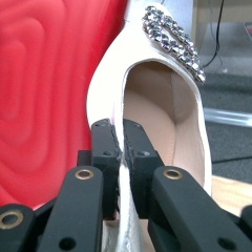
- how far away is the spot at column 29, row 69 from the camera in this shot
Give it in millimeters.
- ~209 millimeters.
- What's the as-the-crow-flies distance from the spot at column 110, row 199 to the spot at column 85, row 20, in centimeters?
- ~16.6 centimeters.
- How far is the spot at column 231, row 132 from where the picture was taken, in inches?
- ~50.5 inches.
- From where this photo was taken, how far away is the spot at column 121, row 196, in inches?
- ~3.2 inches.
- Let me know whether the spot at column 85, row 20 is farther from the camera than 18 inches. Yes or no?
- No.
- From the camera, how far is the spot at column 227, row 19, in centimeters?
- ~132.0 centimeters.
